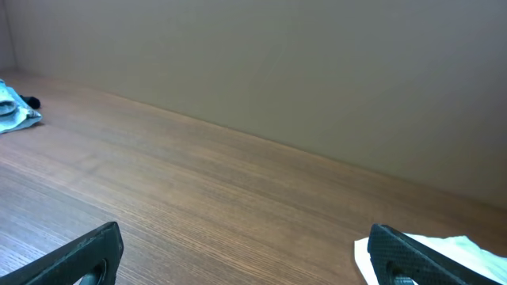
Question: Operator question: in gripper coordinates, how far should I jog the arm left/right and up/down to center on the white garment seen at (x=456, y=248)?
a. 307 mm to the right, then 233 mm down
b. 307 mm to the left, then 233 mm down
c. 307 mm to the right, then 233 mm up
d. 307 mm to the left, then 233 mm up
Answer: a.

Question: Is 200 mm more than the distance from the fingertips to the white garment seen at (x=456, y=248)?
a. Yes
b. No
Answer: b.

